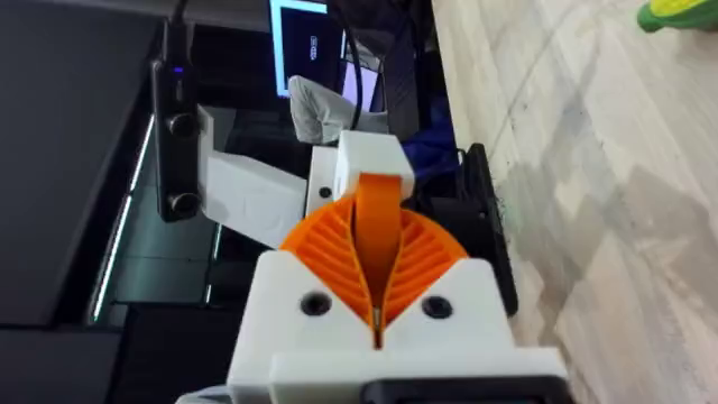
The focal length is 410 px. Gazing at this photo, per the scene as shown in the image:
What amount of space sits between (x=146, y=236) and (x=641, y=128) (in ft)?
13.93

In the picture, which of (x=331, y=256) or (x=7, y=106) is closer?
(x=331, y=256)

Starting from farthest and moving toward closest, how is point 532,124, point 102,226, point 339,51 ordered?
point 102,226
point 339,51
point 532,124

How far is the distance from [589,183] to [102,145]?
2.88 meters

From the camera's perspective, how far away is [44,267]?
2134 mm

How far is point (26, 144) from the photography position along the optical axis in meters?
2.44

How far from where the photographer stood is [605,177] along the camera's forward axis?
0.887ft

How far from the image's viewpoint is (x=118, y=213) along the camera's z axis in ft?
8.62

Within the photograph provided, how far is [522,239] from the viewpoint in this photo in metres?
0.37

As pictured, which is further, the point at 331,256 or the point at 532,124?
the point at 532,124

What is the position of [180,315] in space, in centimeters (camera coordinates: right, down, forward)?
(-75.3, 49.2, 168.1)

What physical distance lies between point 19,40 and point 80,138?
922 millimetres

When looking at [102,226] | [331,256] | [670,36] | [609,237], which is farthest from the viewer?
[102,226]

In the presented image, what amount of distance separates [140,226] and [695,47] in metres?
4.35

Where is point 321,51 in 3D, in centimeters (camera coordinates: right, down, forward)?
(-19.8, -67.9, 191.7)

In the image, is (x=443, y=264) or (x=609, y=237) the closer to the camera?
(x=443, y=264)

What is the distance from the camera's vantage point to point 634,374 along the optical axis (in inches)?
9.27

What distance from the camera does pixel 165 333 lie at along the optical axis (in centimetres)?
163.6

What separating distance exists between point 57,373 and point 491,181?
2.28 metres

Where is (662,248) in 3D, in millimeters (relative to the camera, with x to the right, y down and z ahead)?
(162, 28, 222)

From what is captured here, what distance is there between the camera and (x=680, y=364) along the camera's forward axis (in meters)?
0.21

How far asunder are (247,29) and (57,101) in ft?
4.78

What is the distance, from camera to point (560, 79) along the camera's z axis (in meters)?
0.33
